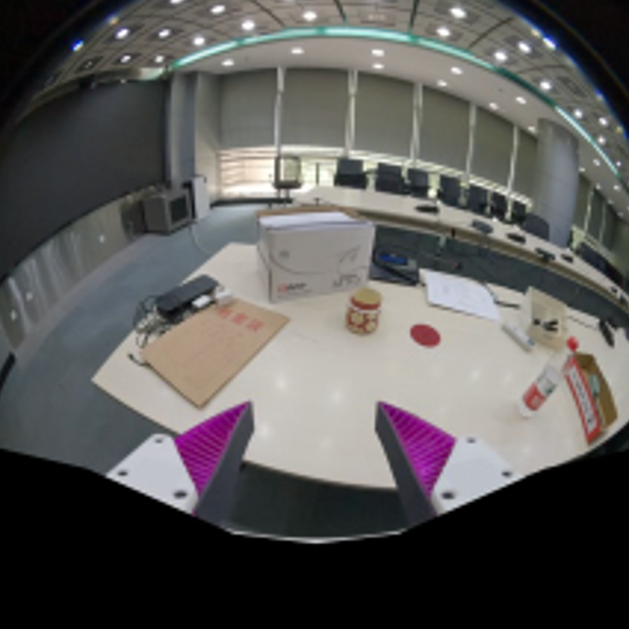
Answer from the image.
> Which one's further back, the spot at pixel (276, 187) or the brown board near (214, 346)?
spot at pixel (276, 187)
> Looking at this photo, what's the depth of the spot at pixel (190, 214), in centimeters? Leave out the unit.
352.4
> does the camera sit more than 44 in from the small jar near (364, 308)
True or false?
false
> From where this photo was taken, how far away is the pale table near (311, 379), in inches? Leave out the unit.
20.8
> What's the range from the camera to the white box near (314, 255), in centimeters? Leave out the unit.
68.9
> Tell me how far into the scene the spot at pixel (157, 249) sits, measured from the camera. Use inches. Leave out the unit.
113.9
